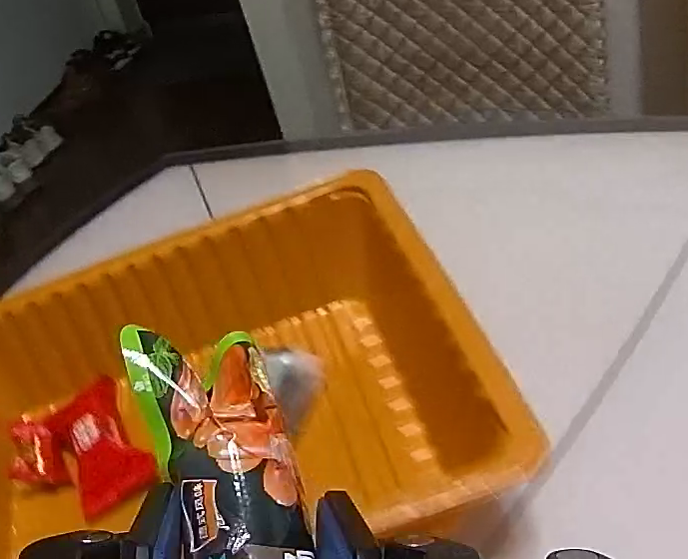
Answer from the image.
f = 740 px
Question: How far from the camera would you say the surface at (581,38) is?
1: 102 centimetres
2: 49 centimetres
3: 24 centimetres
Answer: 1

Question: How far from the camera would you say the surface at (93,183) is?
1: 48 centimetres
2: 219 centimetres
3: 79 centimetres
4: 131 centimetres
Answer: 2

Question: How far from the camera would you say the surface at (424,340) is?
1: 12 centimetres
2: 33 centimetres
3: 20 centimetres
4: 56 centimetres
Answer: 2

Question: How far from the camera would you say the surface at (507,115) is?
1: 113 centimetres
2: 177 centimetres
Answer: 1

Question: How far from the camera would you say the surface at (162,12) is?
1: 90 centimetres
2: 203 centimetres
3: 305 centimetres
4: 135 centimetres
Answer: 3

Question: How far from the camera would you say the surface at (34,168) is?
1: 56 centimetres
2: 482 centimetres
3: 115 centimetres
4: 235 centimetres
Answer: 4

